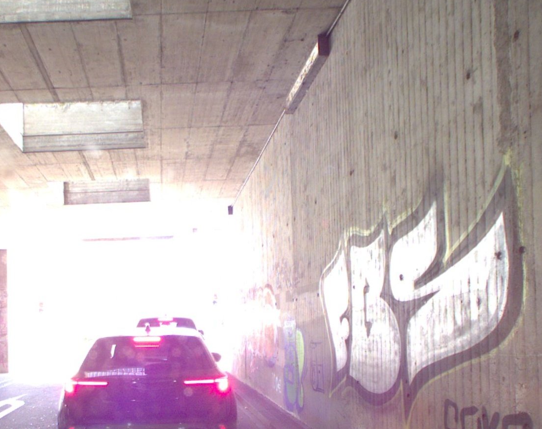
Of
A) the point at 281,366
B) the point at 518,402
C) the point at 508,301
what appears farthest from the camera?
the point at 281,366

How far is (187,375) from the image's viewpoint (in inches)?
163

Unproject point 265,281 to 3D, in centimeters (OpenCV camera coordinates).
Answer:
(-15, 132, 967)

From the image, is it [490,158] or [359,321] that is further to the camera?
[359,321]

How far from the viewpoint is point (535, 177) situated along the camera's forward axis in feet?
10.1

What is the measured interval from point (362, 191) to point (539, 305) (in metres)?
2.58

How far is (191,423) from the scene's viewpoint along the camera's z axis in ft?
13.6

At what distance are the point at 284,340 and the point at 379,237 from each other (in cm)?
374

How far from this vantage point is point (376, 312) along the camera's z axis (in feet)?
15.8

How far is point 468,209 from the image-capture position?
3.63m

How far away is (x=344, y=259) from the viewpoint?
574cm

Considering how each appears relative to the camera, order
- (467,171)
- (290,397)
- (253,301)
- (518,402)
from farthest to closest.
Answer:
(253,301), (290,397), (467,171), (518,402)

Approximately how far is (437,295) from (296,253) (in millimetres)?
3740

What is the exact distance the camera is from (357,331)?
521 cm

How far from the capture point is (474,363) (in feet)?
11.1

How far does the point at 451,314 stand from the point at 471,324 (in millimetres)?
231

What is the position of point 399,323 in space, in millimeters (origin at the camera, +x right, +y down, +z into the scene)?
(1085, 959, 4426)

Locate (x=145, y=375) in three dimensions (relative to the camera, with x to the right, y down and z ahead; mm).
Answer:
(-1119, 1404, 4011)

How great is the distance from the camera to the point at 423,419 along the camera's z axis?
153 inches

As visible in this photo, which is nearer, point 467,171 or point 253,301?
point 467,171

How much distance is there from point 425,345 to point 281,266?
4.61m

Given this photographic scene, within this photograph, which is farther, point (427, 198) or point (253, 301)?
point (253, 301)

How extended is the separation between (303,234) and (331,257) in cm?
113
